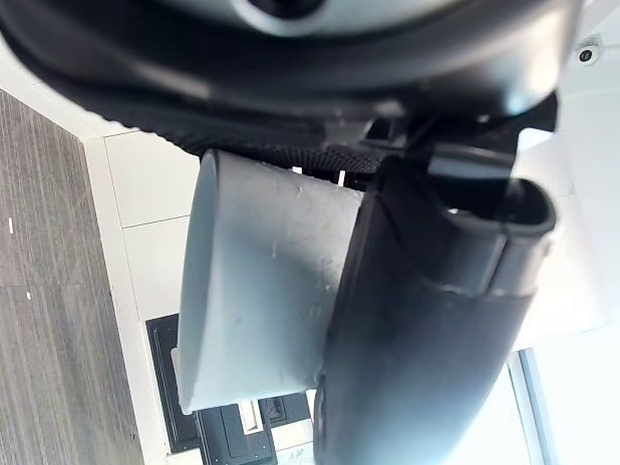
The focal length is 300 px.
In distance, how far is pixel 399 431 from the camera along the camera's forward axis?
67 millimetres

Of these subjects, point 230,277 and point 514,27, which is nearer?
point 514,27

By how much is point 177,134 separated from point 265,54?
2.9cm

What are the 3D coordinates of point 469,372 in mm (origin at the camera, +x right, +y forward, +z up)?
(33, 61, -29)

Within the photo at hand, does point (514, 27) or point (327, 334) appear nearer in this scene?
point (514, 27)

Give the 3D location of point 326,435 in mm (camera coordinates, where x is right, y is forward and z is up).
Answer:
(4, 77, -53)

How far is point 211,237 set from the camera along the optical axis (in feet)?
0.257

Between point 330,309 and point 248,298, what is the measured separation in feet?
0.076

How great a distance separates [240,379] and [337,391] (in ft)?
0.090

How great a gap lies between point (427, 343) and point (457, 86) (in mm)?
47

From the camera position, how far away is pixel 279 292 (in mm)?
83

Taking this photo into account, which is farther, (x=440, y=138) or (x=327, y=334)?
(x=327, y=334)

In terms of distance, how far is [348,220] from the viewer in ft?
0.299

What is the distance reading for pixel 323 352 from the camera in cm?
8.3

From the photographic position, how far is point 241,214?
0.080 m

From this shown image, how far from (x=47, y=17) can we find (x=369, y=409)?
8.9 centimetres

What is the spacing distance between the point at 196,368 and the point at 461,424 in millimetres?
66

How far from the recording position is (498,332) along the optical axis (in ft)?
0.188

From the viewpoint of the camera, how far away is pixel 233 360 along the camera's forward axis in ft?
0.266

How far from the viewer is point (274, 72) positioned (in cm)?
4.7

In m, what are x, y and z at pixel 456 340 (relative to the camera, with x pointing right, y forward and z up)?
(0.029, 0.058, -0.021)
